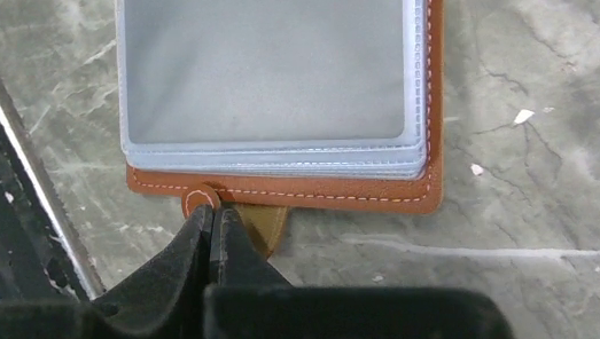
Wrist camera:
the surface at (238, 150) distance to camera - 0.15m
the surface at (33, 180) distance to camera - 0.20m
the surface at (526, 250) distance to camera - 0.14m
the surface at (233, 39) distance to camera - 0.15m
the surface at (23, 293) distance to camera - 0.22m
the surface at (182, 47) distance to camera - 0.15m
